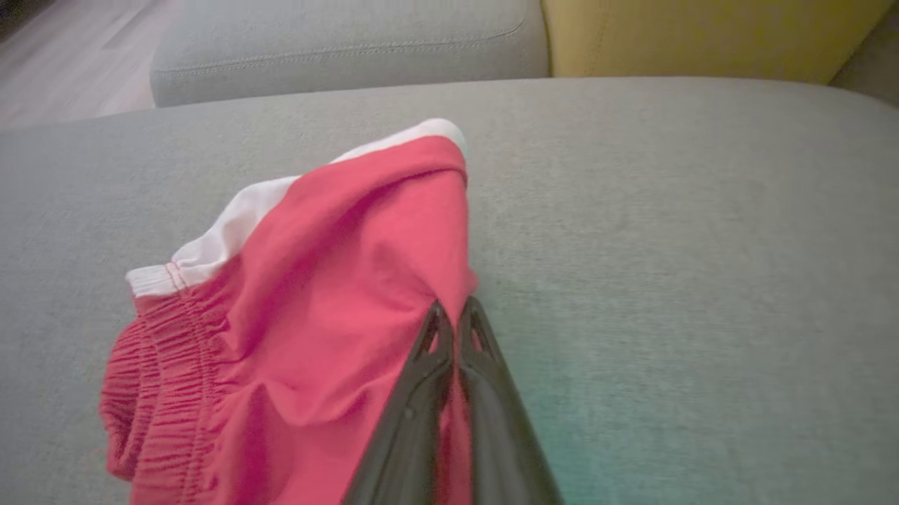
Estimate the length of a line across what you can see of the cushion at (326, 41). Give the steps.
Physical size: about 51.8 cm
Endpoints: (155, 55), (543, 24)
Apparent size = sqrt((543 - 155)^2 + (55 - 24)^2) = 389 px
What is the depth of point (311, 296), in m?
0.138
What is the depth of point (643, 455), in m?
0.138
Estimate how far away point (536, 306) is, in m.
0.171
